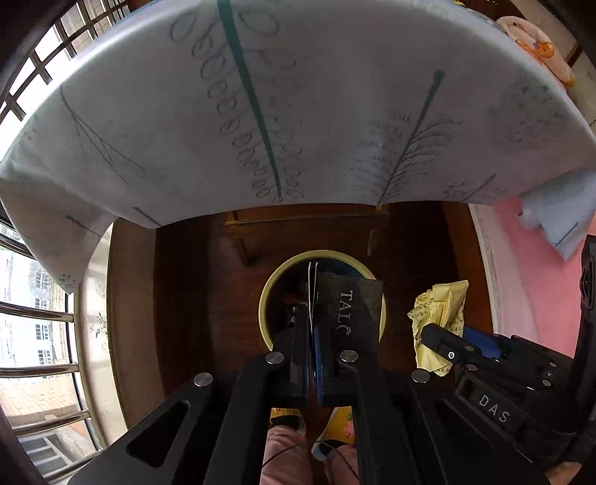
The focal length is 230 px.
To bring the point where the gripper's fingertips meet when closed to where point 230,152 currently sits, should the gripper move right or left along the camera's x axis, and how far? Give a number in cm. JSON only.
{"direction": "left", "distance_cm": 4.5}

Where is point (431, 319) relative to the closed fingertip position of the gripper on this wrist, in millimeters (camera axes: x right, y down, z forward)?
(95, 14, 21)

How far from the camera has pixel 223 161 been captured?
12.5 cm

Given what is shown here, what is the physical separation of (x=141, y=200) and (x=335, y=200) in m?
0.165

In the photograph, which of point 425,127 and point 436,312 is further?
point 436,312

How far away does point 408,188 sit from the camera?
6.83 inches

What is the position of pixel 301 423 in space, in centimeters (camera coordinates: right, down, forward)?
(-1.8, 49.1, 54.3)

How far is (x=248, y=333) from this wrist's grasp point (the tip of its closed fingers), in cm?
59.1

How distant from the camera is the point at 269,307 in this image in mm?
458

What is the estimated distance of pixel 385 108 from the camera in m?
0.094

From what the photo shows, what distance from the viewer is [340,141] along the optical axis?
0.120 metres

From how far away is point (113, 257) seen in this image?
385 mm

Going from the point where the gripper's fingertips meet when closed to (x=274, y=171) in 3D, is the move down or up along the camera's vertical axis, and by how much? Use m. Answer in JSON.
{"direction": "up", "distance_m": 0.090}

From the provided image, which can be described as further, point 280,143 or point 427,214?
point 427,214

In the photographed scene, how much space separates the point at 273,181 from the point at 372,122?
0.079 meters

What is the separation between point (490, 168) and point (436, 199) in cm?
6.7

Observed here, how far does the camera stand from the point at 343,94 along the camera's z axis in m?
0.087

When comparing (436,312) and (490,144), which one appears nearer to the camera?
(490,144)

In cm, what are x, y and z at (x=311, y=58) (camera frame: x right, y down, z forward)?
(0.1, -8.0, 6.8)

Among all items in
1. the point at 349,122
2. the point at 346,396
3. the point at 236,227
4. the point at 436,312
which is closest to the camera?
the point at 346,396

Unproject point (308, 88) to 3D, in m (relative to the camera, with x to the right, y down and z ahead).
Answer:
(0.000, -0.075, 0.083)

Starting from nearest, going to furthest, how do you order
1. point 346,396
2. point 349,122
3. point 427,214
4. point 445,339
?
1. point 346,396
2. point 349,122
3. point 445,339
4. point 427,214

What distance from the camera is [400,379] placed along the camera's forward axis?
0.067 m

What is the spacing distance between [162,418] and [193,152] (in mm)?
128

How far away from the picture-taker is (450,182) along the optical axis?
0.160 metres

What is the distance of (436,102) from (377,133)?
0.132 feet

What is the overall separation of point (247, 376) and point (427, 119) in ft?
0.486
